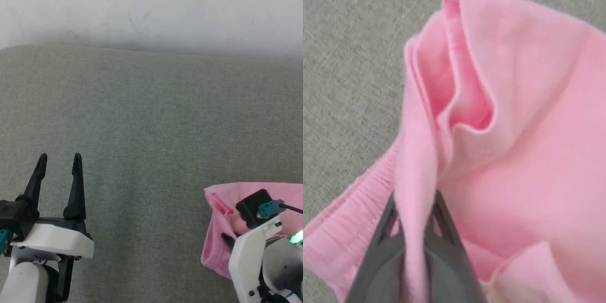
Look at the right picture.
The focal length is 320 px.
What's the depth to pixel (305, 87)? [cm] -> About 15.0 cm.
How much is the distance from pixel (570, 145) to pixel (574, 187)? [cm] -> About 1.8 cm.
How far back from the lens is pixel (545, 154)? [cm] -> About 14.1 cm.
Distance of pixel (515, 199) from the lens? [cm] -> About 13.3 cm.
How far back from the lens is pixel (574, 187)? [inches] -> About 5.3 in.
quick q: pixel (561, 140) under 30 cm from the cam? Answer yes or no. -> Yes.
